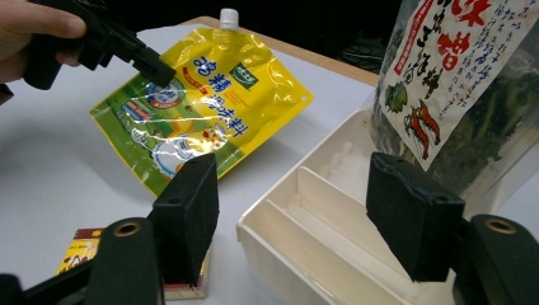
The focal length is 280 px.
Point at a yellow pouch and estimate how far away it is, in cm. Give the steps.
Pixel: (233, 97)
Edge pixels: (128, 164), (272, 53)
Size in the image = sqrt((272 - 128)^2 + (164 - 53)^2) = 182 px
Real size: about 20.2 cm
Depth = focal length * real size / size in the image = 280 * 20.2 / 182 = 31.1 cm
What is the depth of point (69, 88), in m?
0.456
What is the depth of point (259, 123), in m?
0.303
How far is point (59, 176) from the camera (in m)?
0.323
